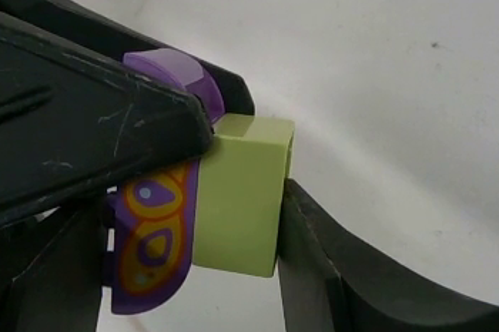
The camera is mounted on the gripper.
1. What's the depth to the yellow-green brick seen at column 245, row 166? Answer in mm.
Roughly 124 millimeters.
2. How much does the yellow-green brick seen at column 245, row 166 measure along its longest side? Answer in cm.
4 centimeters or so.
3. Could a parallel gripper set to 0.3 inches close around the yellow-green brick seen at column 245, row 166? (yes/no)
no
